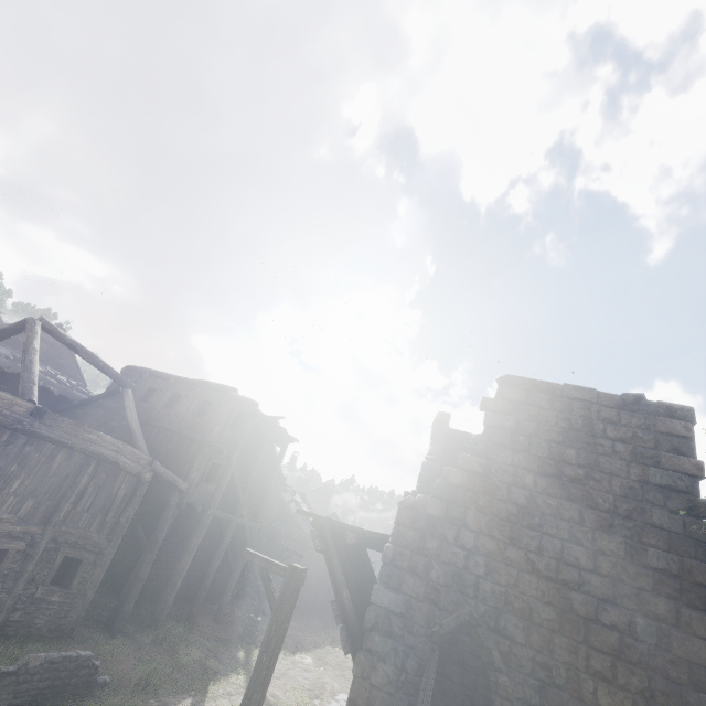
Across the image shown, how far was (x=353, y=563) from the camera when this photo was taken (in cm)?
1016

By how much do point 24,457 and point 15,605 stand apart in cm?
443

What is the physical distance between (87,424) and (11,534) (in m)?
6.93

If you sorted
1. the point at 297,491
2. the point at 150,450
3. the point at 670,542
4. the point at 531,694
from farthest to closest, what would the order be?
the point at 297,491 > the point at 150,450 > the point at 670,542 > the point at 531,694

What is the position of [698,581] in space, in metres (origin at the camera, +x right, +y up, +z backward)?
(6.54, -4.33, -6.68)

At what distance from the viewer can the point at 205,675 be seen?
12.8 m

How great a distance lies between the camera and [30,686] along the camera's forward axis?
833 centimetres

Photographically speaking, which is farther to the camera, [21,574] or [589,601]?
[21,574]

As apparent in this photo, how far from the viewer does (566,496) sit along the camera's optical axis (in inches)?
310

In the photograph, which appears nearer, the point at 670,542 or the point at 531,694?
the point at 531,694

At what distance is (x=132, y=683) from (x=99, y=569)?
3829mm

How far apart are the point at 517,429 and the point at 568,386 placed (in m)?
1.78

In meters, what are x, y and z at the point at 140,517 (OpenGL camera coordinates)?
(-11.16, -8.66, -18.55)

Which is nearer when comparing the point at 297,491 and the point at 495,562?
the point at 495,562

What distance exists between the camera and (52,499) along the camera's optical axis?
36.9 ft

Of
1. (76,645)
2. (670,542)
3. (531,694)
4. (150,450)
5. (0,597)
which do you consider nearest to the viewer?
(531,694)

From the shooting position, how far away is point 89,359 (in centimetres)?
1595

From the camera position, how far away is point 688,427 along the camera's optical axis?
26.3ft

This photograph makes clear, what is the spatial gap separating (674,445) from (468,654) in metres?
8.78

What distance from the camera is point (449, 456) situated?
14.2 meters

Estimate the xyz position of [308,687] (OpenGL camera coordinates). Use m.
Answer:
(-1.98, -14.83, -15.64)

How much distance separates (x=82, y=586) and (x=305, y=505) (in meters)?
22.2

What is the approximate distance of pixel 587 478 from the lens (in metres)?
7.98
